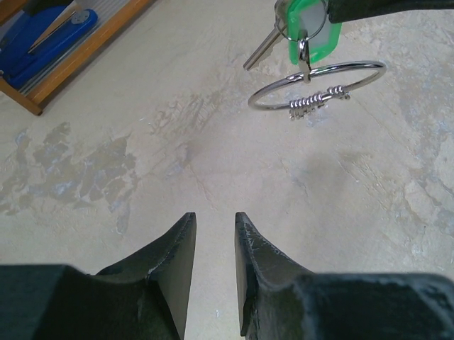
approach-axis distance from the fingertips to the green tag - 2.6 cm.
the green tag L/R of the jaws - Right.
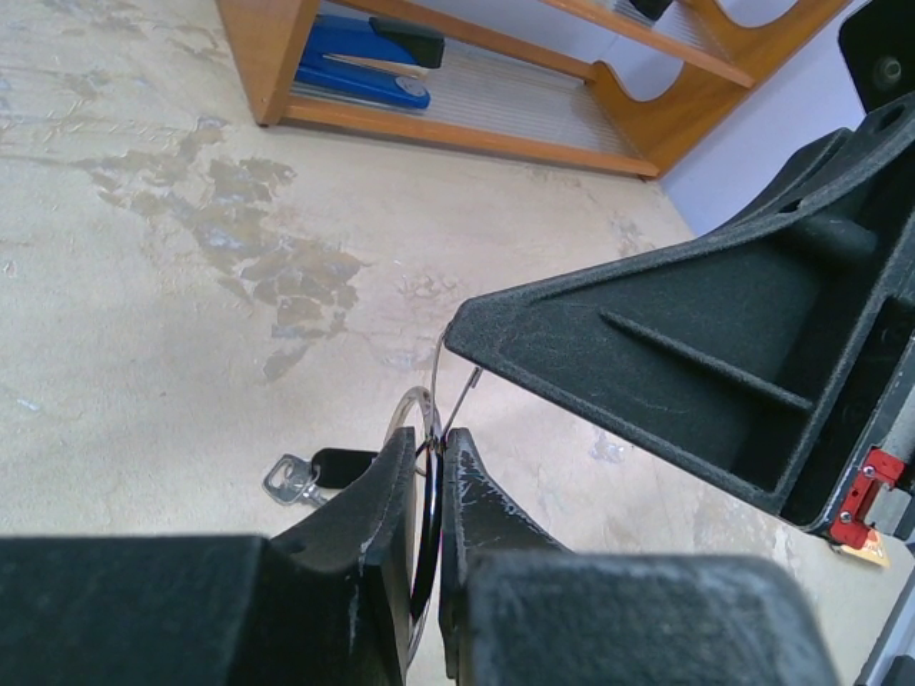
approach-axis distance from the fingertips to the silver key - 6.2 cm.
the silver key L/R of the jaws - Left.
